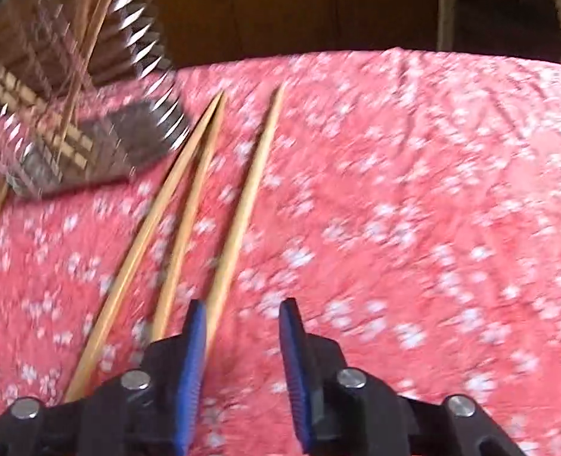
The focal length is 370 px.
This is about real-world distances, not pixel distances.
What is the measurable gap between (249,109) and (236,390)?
0.20 m

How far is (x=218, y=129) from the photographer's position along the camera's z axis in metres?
0.24

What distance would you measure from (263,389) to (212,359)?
0.084ft

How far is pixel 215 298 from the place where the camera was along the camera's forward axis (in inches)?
6.25

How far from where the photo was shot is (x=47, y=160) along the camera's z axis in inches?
8.24

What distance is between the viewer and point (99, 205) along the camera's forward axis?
0.21 metres

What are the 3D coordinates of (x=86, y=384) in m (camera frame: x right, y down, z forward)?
(-0.084, 0.070, 0.135)

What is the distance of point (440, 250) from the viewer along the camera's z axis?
16.8 centimetres

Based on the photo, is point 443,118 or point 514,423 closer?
point 514,423

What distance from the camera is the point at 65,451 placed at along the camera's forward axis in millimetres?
57

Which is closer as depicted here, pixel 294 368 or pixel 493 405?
pixel 294 368

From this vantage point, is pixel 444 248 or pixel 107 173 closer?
pixel 444 248

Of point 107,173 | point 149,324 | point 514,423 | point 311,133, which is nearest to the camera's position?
point 514,423

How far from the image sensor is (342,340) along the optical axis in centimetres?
14.4

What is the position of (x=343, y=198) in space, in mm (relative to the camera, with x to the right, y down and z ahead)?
(34, -16, 196)

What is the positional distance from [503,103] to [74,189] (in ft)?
1.11

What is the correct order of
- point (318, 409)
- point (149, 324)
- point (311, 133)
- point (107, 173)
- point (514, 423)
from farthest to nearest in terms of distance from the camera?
point (311, 133)
point (107, 173)
point (149, 324)
point (514, 423)
point (318, 409)

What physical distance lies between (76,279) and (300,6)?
4.265 ft

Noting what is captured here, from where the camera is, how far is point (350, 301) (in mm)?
156

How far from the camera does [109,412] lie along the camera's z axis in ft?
0.20

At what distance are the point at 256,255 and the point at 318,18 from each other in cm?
129.9

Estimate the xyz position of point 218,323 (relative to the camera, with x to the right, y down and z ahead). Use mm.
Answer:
(-26, 42, 154)

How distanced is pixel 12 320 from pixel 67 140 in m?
0.12
